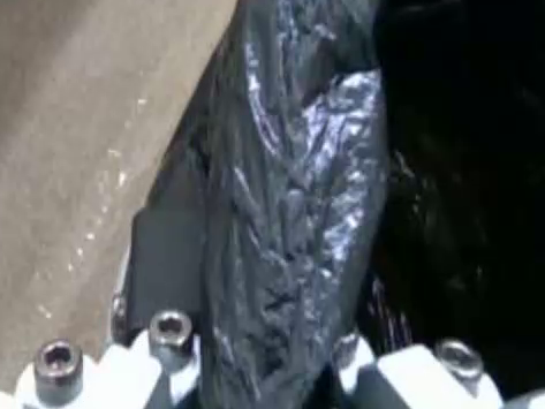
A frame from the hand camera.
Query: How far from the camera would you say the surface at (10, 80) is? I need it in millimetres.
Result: approx. 557 mm
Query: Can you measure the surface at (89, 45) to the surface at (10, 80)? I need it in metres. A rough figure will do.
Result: approx. 0.09 m
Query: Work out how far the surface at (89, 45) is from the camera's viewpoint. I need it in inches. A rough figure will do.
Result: approx. 24 in
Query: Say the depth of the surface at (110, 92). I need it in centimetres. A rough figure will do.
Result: approx. 59 cm
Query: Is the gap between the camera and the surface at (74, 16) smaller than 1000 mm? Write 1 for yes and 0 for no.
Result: 1
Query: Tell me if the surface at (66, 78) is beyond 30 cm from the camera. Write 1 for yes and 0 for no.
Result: 1
